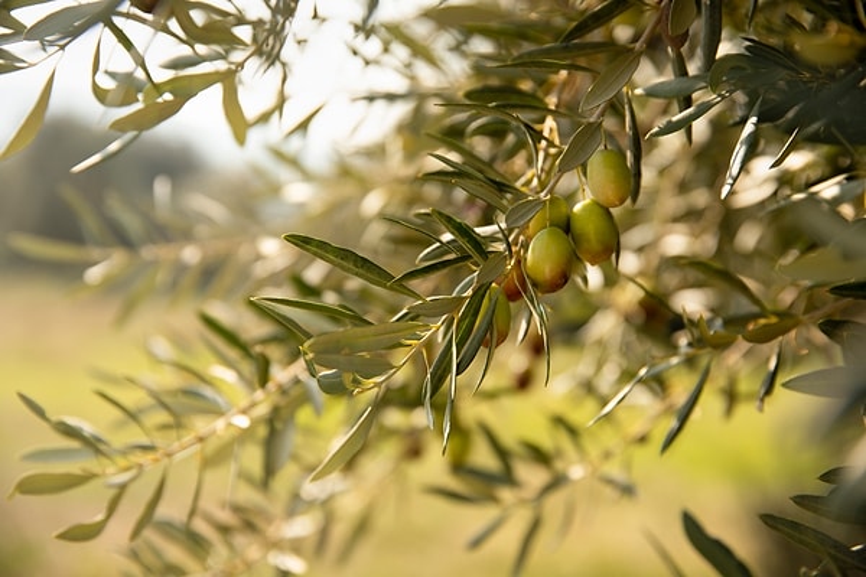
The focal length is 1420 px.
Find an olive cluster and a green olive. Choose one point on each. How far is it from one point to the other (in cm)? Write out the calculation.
Olive cluster: pixel (565, 238), depth ≈ 46.8 cm
Green olive: pixel (549, 260), depth ≈ 46.3 cm
Difference across the image ≈ 0.9 cm
Depth difference = 46.8 − 46.3 = 0.5 cm
Straight-line distance = √(difference across the image² + depth difference²) = √(0.9² + 0.5²) = 1.0 cm
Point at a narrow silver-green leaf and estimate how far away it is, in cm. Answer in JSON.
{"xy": [350, 263], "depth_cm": 48.0}
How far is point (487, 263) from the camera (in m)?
0.466
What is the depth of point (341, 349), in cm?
46.8
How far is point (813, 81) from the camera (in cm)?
48.8
